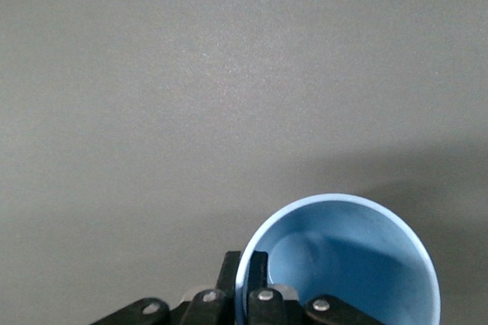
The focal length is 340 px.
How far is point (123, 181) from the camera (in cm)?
25.1
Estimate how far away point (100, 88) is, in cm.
24.6
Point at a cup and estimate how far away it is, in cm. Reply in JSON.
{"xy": [340, 246], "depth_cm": 19.5}
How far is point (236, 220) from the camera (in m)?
0.24
